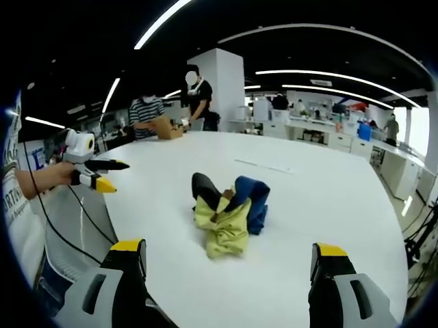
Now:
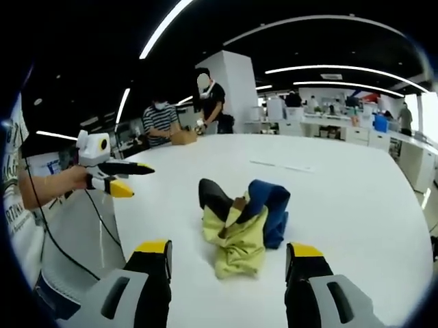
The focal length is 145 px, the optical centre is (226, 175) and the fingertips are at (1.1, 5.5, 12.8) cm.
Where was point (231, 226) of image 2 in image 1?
[221, 213]
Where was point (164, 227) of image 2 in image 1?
[156, 216]
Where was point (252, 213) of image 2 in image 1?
[238, 203]
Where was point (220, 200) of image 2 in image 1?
[210, 191]
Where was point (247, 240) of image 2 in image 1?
[234, 224]
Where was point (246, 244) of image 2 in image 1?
[233, 227]
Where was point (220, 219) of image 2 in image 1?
[210, 207]
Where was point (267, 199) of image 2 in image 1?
[250, 193]
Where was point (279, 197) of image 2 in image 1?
[261, 192]
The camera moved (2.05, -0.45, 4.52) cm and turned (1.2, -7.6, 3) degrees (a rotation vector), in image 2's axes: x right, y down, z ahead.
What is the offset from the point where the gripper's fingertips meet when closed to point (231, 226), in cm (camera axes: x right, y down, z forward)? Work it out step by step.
Match in image 1: (221, 213)
Lens distortion: too large to triangulate
Estimated depth ≈ 22.3 cm
Right of the camera ≈ 0.9 cm
Down from the camera ≈ 8.1 cm
From the fingertips = (right, down, depth) − fingertips = (0.9, 8.1, 22.3) − (1.1, 5.5, 12.8) = (-0.2, 2.6, 9.5) cm
Between the fingers? no
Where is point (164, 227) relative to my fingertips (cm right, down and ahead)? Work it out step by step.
Match in image 1: (156, 216)
Lens distortion: large, but it has little effect on this depth
Corrected for the turn = (156, 216) rotated by (-1.2, 7.6, -3) degrees = (180, 220)
Disparity in x = 180 − 164 = 16 px
Pixels from centre = 180 − 226 = -46 px
Depth = (focal length × move right − pixels from centre × move ahead) ÷ disparity = (145 × 2.05 − (-46) × 4.52) ÷ 16 = (297.25 − (-207.92)) ÷ 16 = 505.17 ÷ 16 = 31.6 cm
Right of the camera ≈ -15.1 cm
Down from the camera ≈ 12.8 cm
From the fingertips = (right, down, depth) − fingertips = (-15.1, 12.8, 31.6) − (1.1, 5.5, 12.8) = (-16.2, 7.3, 18.8) cm
Between the fingers? no
